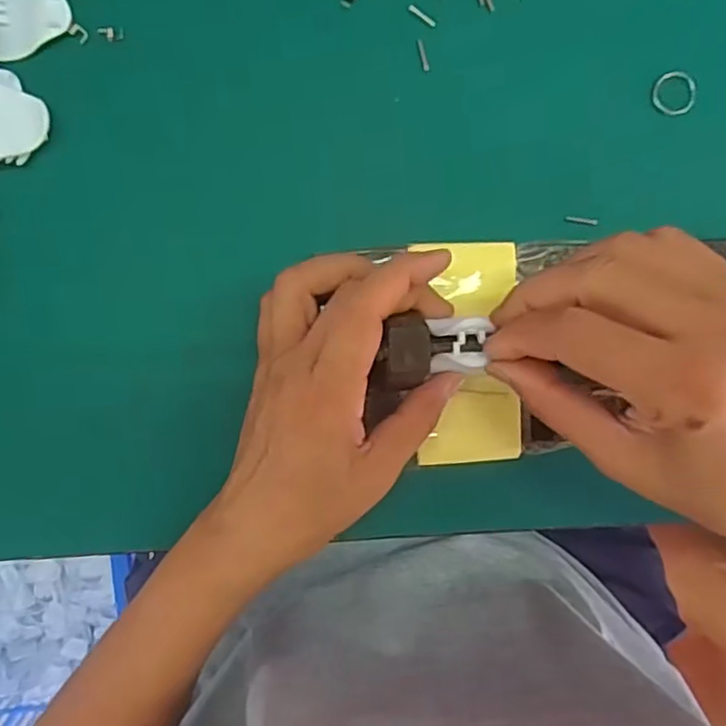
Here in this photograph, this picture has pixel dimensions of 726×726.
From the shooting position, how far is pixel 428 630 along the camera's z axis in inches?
13.82

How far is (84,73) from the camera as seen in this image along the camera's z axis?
1.042 feet

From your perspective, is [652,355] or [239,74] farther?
[239,74]

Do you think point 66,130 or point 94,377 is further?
point 94,377

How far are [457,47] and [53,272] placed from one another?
0.791 feet

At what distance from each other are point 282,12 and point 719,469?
284 mm

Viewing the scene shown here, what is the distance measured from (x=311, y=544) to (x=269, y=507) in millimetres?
27

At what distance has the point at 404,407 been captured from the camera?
0.297m

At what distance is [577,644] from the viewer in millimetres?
319

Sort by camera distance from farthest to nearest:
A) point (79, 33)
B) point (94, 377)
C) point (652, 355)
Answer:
point (94, 377), point (79, 33), point (652, 355)

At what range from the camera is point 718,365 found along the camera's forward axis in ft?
0.711

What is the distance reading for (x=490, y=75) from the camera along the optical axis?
13.95 inches

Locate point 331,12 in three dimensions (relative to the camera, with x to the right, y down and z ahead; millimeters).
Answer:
(-17, -175, 331)

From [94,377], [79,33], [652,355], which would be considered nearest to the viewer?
[652,355]

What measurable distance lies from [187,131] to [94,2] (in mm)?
73

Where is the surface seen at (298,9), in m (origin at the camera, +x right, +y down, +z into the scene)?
(-0.034, -0.177, 0.330)

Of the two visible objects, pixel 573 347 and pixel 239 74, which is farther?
pixel 239 74

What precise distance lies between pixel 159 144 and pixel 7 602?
33.18 inches

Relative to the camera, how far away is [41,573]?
89.0 cm

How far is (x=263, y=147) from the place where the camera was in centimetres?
35.3

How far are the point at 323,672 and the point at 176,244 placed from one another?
23.6 cm

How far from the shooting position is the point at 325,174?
0.362 meters

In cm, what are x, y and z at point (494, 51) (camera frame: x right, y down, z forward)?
(6.6, -16.0, 34.8)
